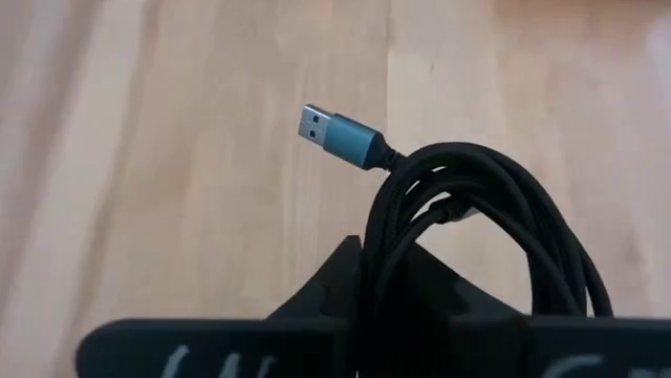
Operator: Does the surface at (76,189) sit beyond the 15 in mark from the camera? Answer in JSON.
Robot: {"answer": false}
Operator: From the camera, how far is the surface at (560,82) (inches)? Answer in JSON.
Robot: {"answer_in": 10.7}
Operator: At what distance from the camera does the surface at (482,118) appear (inches)? Answer in JSON.
Robot: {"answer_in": 10.1}
